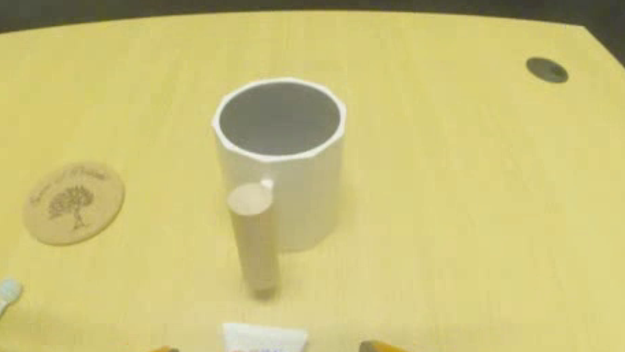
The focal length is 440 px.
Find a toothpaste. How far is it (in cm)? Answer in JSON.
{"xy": [263, 351], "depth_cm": 21.5}
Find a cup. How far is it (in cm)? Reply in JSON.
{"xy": [281, 114], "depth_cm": 29.0}
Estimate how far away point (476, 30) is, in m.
0.497
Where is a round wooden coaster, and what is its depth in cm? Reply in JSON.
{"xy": [74, 200], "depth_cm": 32.2}
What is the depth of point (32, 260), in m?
0.283
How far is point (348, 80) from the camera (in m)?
0.426
